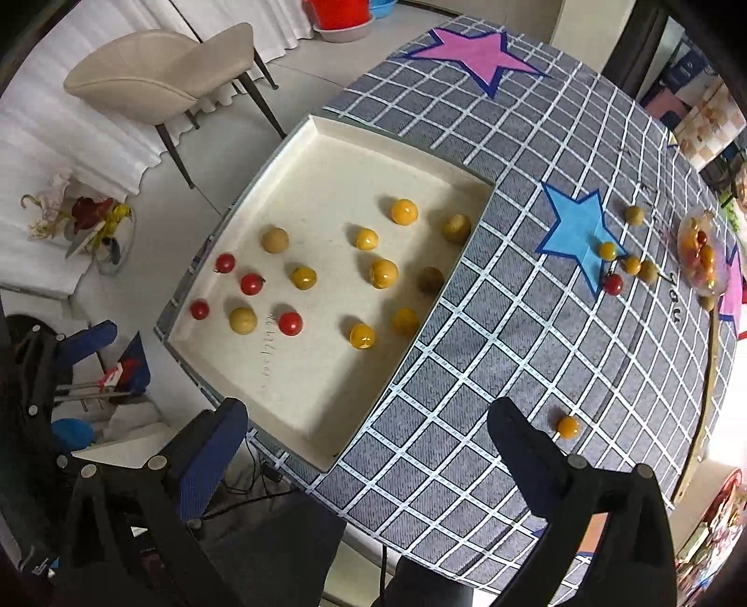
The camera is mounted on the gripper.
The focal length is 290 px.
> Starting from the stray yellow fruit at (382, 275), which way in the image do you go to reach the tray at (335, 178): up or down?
up
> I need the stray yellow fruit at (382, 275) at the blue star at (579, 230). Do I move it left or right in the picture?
right
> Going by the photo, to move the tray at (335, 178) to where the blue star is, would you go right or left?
right
